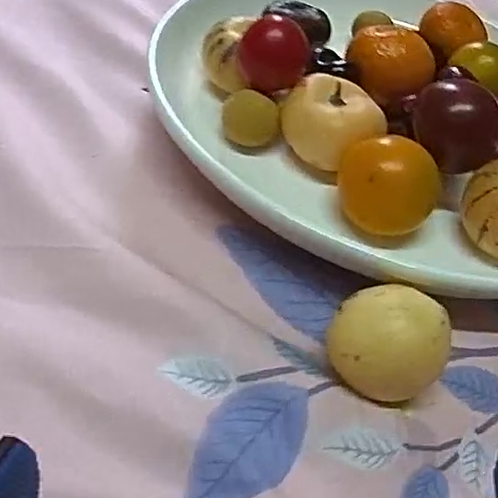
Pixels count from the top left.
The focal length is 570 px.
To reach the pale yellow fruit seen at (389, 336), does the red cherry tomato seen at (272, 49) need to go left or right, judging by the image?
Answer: Right.
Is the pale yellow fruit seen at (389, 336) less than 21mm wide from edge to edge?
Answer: No.
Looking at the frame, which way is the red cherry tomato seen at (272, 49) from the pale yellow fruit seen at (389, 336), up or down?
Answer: Up.
